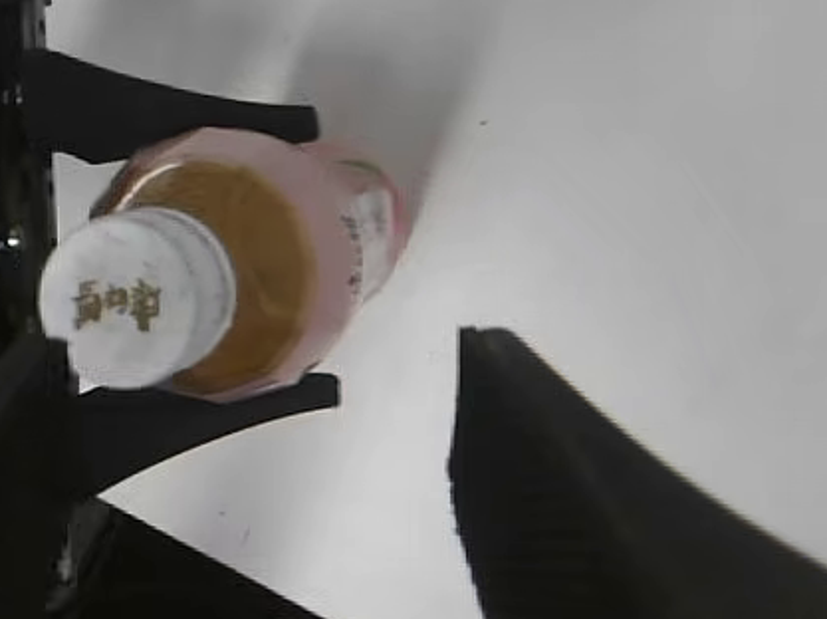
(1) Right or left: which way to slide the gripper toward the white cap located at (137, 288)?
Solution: left
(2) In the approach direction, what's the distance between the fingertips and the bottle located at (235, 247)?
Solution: 0.072 m
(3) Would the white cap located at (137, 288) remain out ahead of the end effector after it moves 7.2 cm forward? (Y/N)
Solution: N
